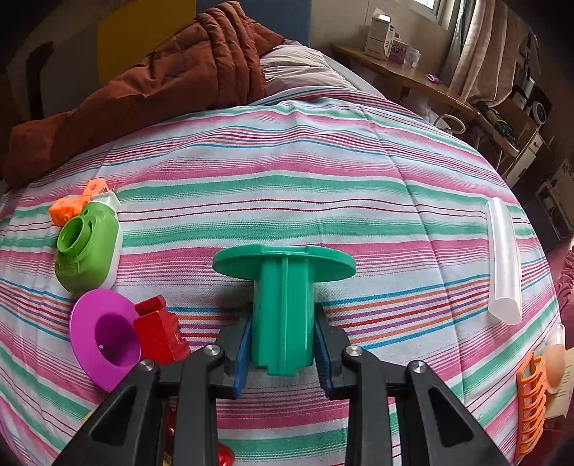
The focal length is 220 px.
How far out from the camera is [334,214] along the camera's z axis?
0.511 feet

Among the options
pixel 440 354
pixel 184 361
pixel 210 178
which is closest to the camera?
pixel 184 361

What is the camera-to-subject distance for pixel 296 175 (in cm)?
17.1

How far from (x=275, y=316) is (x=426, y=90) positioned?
777mm

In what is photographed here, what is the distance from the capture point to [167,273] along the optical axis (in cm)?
12.5

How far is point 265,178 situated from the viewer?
0.168m

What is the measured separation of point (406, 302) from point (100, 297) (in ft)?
0.590

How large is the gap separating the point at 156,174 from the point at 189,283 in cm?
10.8

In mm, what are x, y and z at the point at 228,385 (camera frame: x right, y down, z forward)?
(-18, 46, 63)

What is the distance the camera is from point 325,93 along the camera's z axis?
0.260m

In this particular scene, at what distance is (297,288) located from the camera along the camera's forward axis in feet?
0.312

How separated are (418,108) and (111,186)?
87.9 centimetres

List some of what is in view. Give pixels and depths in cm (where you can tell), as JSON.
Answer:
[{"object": "green spool", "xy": [283, 305], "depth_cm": 9.2}, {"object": "purple funnel", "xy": [104, 337]}, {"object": "clear tube", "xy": [502, 258]}, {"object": "orange rack", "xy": [531, 405]}, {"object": "green whistle", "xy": [90, 247]}, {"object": "red block", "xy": [161, 333], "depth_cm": 8.2}]

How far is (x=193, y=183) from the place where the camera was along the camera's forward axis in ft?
0.533

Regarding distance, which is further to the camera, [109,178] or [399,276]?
[109,178]

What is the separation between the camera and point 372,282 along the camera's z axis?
133 mm

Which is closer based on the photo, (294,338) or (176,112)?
(294,338)

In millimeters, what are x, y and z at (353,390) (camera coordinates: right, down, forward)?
(25, 50, 63)
